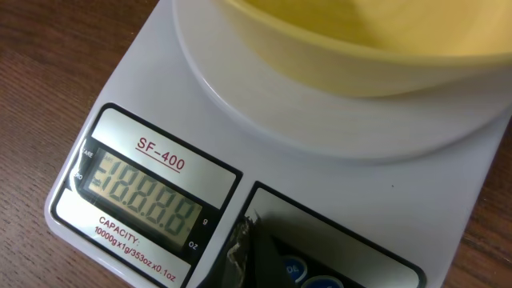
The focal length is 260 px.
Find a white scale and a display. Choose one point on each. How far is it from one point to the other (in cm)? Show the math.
White scale: at (170, 172), depth: about 10.5 cm
Display: at (161, 207), depth: about 10.5 cm
Difference in the image plane: about 1.5 cm
Depth difference = 10.5 - 10.5 = 0.0 cm
Distance = sqrt(difference in the image plane^2 + depth difference^2) = sqrt(1.5^2 + 0.0^2) = 1.5 cm
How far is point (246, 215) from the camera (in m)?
0.10
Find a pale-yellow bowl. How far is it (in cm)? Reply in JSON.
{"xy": [382, 40], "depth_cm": 8.8}
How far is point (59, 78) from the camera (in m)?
0.14
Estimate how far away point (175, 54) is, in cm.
11.1
